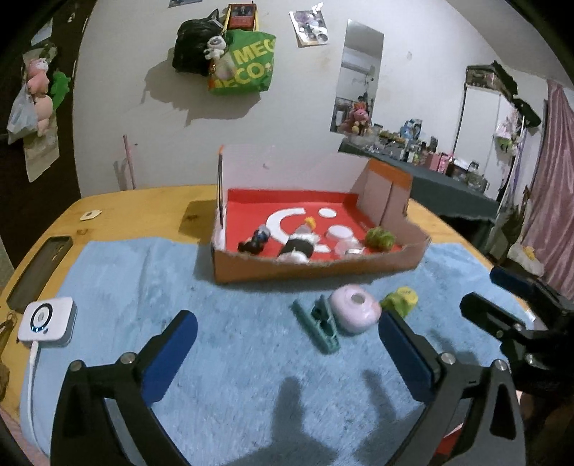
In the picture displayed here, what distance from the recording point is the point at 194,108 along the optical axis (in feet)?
3.246

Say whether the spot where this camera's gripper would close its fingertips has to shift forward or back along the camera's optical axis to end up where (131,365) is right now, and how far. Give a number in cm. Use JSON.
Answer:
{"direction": "back", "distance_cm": 7.5}

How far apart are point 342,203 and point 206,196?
0.275m

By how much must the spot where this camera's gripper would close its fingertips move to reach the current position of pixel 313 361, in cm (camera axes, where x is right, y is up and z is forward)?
(2.1, -5.9, 3.4)

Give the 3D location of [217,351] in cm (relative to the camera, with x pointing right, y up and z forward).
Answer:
(-5.7, -8.5, 16.1)

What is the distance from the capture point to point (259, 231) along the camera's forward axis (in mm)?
275

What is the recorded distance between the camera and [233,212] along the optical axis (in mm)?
359

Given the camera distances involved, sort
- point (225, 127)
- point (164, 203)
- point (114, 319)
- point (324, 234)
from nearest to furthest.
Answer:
point (114, 319) → point (324, 234) → point (164, 203) → point (225, 127)

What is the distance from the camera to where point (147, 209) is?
0.351m

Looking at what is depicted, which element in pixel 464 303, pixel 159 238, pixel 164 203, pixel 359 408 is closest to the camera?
pixel 464 303

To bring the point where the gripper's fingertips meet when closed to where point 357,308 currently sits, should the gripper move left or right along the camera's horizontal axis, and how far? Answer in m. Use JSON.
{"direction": "right", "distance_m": 0.064}

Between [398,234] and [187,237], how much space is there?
327 mm

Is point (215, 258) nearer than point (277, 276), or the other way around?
point (215, 258)

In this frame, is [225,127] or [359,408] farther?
[225,127]

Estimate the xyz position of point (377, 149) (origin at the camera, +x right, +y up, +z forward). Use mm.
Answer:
(562, 617, 1186)

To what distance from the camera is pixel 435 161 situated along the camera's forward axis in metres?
1.220

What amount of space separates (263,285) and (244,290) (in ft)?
0.071

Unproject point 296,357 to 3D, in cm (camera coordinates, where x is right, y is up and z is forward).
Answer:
(0.7, -9.0, 16.7)

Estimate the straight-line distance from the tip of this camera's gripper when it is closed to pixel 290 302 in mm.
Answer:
88

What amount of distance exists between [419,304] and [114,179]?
1.625m

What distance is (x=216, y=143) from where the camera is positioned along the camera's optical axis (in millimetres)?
1150

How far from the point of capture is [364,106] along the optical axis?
1171 millimetres

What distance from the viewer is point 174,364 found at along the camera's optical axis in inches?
3.02

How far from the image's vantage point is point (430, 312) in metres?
0.219

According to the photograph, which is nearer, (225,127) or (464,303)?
(464,303)

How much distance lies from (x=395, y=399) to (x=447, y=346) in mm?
98

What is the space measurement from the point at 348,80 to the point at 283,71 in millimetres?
427
